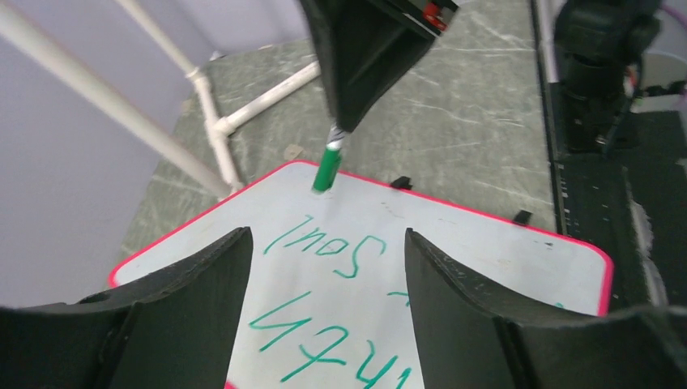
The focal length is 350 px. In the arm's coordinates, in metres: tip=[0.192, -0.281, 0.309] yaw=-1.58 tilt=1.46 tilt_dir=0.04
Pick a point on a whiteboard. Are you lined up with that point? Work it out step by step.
Whiteboard: at (325, 336)
Where the gripper would land if lowered straight down: (436, 345)
Error right in the picture ≈ -0.067 m
Error up in the picture ≈ -0.012 m, ignoring height (the point only appears above the landing spot because of the viewpoint)
Picture right, in the arm's axes = (cos(yaw), sin(yaw)) = (cos(-1.58), sin(-1.58)) = (-0.009, -1.000)
Picture up, in the arm's axes = (-sin(yaw), cos(yaw)) = (1.000, -0.009)
Move = error right · picture right + error up · picture up = -0.067 · (-0.009, -1.000) + (-0.012) · (1.000, -0.009) = (-0.011, 0.067) m
Target = tip + move = (0.192, -0.281) + (-0.011, 0.067) = (0.181, -0.214) m
Length of the move = √((-0.011)² + 0.067²) = 0.068 m
Lined up (within 0.02 m)? 0.068 ≥ 0.02, so no
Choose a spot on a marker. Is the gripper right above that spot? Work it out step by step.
Marker: at (330, 162)
Where the gripper would land if lowered straight down: (436, 345)
Error right in the picture ≈ -0.029 m
Error up in the picture ≈ 0.094 m
Picture right, in the arm's axes = (cos(yaw), sin(yaw)) = (cos(-1.58), sin(-1.58)) = (-0.009, -1.000)
Picture up, in the arm's axes = (-sin(yaw), cos(yaw)) = (1.000, -0.009)
Move = error right · picture right + error up · picture up = -0.029 · (-0.009, -1.000) + 0.094 · (1.000, -0.009) = (0.094, 0.028) m
Target = tip + move = (0.192, -0.281) + (0.094, 0.028) = (0.286, -0.253) m
Length of the move = √(0.094² + 0.028²) = 0.098 m
Lined up (within 0.02 m)? 0.098 ≥ 0.02, so no
